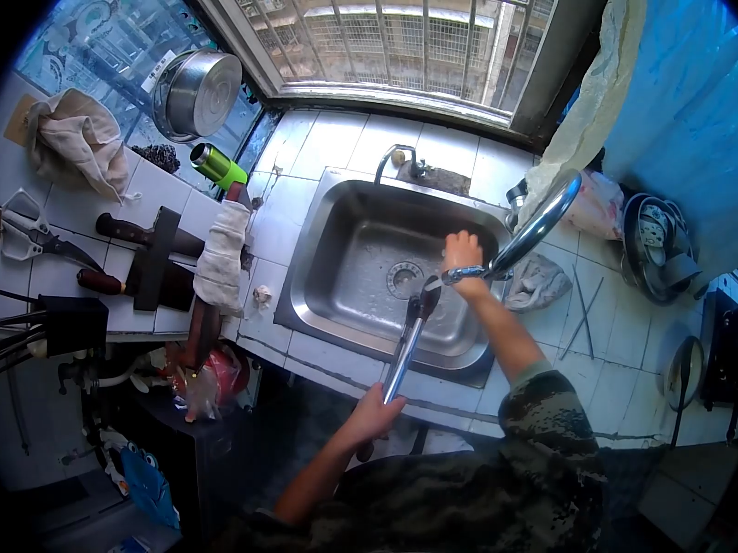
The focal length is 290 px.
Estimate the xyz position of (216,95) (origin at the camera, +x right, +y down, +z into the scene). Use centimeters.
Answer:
(-33.6, -38.8, 45.4)

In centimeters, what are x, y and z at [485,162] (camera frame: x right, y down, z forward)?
(28.1, -28.4, 61.8)

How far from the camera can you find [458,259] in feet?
1.648

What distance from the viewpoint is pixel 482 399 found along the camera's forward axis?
0.551 metres

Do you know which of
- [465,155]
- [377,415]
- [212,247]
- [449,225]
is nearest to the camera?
[377,415]

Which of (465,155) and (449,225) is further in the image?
(449,225)

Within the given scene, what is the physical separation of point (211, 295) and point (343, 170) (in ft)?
1.421

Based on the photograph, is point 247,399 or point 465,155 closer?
point 465,155

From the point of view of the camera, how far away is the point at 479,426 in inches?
21.22

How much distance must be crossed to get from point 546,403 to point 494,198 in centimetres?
48.2

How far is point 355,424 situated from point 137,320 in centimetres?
46.6

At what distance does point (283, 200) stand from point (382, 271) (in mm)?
354

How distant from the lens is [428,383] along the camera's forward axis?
1.917ft

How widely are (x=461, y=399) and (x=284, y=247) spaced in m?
0.544

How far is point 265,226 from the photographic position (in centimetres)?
69.7

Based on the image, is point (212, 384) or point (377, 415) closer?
point (377, 415)

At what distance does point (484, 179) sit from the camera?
2.027 ft

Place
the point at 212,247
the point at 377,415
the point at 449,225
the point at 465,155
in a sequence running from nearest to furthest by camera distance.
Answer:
the point at 377,415, the point at 212,247, the point at 465,155, the point at 449,225

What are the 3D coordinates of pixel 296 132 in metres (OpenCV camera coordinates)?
(-0.212, -0.410, 0.720)

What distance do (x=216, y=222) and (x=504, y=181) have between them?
63.3cm

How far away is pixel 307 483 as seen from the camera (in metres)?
0.320

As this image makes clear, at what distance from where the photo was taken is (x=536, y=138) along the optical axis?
528 millimetres

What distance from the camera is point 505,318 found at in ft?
1.314
